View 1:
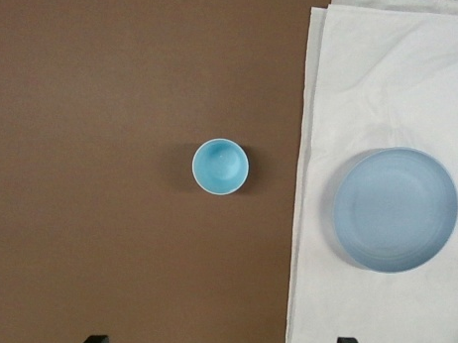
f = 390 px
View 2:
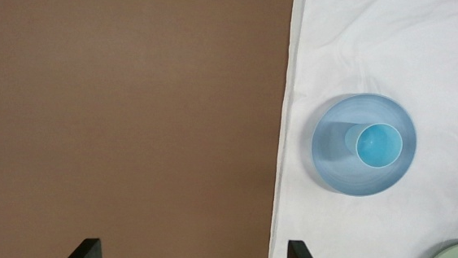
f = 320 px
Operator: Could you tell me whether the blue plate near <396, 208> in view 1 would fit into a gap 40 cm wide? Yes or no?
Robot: yes
